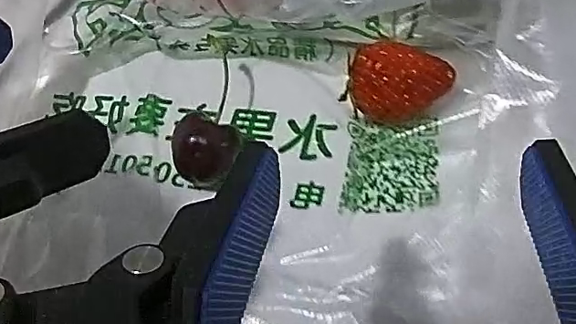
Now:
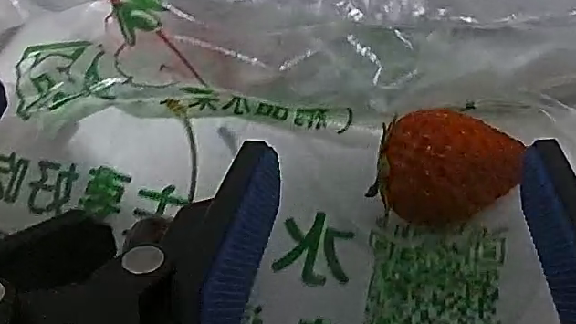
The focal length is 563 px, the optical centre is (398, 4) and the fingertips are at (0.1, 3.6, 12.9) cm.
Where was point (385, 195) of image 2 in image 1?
[354, 99]
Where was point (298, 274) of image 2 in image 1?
[297, 154]
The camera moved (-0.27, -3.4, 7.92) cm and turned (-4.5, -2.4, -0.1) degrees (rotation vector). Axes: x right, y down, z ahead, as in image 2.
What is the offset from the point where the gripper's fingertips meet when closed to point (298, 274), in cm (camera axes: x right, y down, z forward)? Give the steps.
In image 1: (297, 154)
Lens distortion: too large to triangulate
Depth by eye ≈ 14.6 cm
Right of the camera ≈ -2.8 cm
Down from the camera ≈ 7.7 cm
From the fingertips = (right, down, depth) − fingertips = (-2.8, 7.7, 14.6) − (0.1, 3.6, 12.9) = (-2.9, 4.1, 1.7) cm
Between the fingers? no
